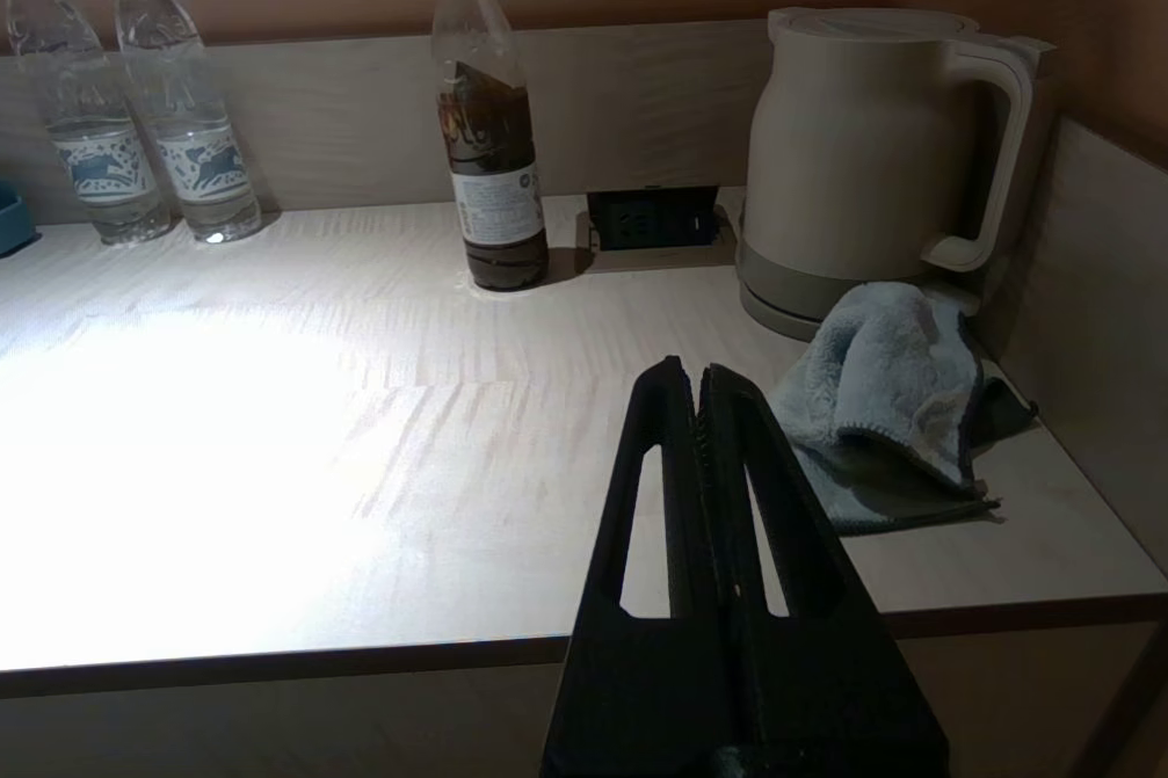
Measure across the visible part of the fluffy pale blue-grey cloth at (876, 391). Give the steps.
Real size ~ 12.6 cm
Opposite edges: (859, 286), (899, 528)
Size in pixels = sqrt((899 - 859)**2 + (528 - 286)**2) = 245 px
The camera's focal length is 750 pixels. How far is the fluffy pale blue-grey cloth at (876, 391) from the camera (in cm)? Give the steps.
Depth = focal length * real size / size in pixels = 750 * 12.6 / 245 = 38.6 cm
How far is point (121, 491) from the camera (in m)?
0.419
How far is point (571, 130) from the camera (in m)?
0.710
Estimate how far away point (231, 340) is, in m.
0.548
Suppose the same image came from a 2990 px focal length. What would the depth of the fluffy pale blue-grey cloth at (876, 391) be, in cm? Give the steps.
Depth = focal length * real size / size in pixels = 2990 * 12.6 / 245 = 153.8 cm
